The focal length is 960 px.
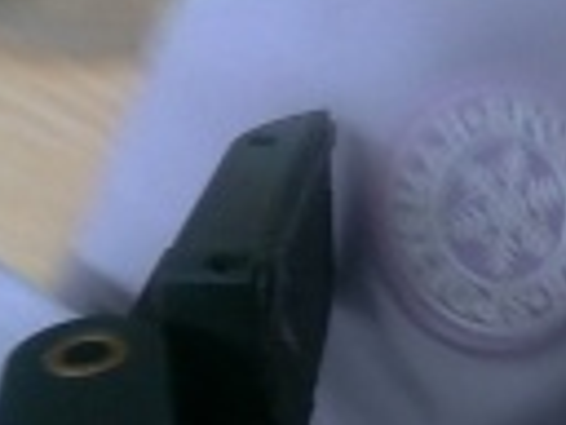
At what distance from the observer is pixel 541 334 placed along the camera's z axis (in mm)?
101

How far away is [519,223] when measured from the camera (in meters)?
0.10

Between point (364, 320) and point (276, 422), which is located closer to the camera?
point (276, 422)

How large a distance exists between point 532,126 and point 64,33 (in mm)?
95

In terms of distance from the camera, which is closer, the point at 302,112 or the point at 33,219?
the point at 302,112

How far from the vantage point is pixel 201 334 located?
74 mm

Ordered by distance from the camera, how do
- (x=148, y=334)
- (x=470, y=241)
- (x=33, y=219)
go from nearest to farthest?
(x=148, y=334) < (x=470, y=241) < (x=33, y=219)

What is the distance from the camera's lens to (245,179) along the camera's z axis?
0.295 ft

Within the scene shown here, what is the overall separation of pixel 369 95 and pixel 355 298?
2.3 centimetres

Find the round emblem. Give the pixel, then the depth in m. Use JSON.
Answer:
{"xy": [501, 214], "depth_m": 0.100}

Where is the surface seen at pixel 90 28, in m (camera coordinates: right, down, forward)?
(-0.032, -0.031, 0.167)

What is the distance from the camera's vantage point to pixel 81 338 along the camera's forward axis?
7.4 centimetres

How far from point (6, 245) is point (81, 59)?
0.108 ft

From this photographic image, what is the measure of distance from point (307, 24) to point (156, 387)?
0.183 ft

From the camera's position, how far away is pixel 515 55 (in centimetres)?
10.3

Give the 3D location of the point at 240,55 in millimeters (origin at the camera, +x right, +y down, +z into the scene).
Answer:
(-5, -18, 113)

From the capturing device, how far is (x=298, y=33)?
0.363 ft

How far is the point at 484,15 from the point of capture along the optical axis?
108 millimetres
